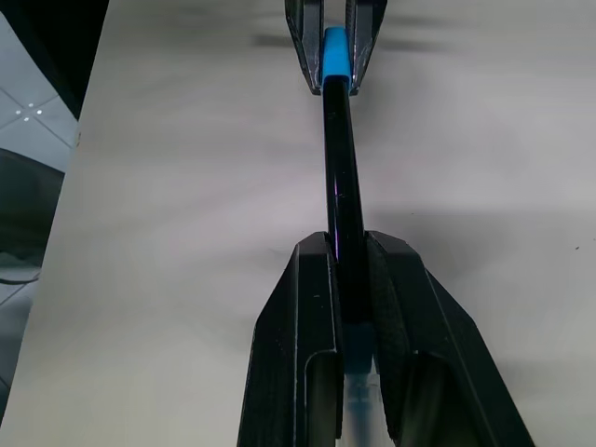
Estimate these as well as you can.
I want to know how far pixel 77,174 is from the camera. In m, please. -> roughly 0.199 metres
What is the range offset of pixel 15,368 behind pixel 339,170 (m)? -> roughly 0.051 metres
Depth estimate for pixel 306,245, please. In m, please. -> roughly 0.087 metres
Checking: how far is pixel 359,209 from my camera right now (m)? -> roughly 0.097 metres
